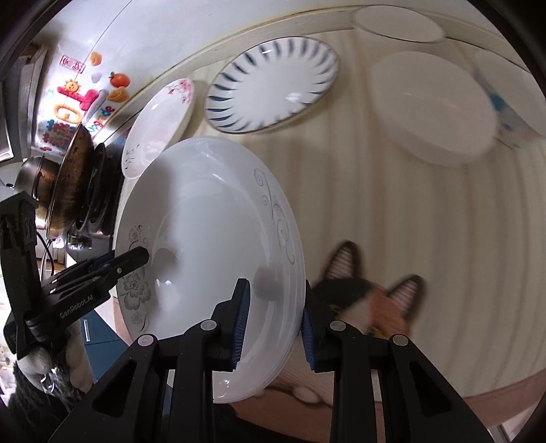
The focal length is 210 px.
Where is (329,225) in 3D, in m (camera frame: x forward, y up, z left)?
(0.182, 0.006, -0.051)

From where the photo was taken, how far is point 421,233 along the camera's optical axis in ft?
0.481

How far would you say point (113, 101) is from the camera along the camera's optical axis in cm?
35.8

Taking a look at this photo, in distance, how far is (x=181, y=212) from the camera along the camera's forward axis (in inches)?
6.57

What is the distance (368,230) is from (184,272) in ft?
0.524

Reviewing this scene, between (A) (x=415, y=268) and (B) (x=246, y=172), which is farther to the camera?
(A) (x=415, y=268)

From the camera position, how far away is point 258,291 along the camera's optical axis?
0.421 feet

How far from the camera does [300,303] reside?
0.296ft

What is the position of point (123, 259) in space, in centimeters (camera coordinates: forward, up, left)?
(15.6, -2.6, 13.5)

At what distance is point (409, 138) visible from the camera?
15.6 cm

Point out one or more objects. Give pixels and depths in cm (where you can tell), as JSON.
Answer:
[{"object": "pink-flower plate", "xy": [160, 123], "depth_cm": 32.8}, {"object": "cat-print cloth", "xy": [371, 300], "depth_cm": 15.8}, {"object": "wok", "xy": [68, 184]}, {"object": "blue-striped plate", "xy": [273, 81], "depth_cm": 22.7}]

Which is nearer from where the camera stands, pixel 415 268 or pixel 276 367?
pixel 276 367

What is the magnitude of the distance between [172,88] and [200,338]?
1.419 feet

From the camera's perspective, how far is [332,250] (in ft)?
0.584

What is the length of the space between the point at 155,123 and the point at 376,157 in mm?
399

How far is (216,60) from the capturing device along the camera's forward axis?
0.281m

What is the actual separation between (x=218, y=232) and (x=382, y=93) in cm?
22.1

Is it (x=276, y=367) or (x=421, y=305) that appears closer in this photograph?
(x=276, y=367)
